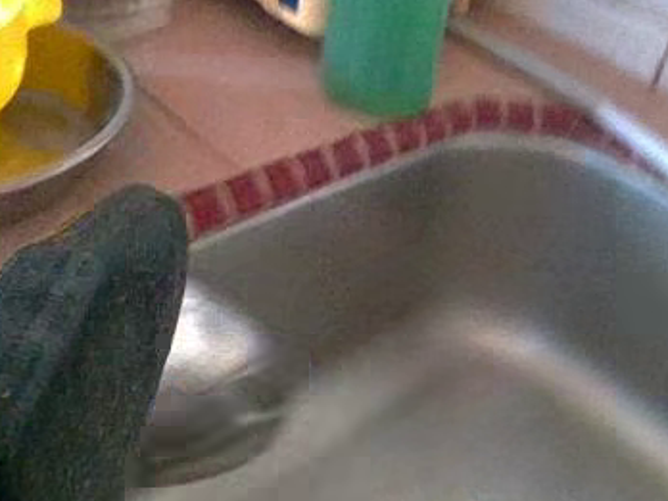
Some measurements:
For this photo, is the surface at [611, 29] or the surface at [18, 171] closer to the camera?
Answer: the surface at [18, 171]
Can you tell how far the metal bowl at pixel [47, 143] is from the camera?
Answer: around 13.0 inches
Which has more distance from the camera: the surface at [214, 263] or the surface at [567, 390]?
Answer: the surface at [567, 390]
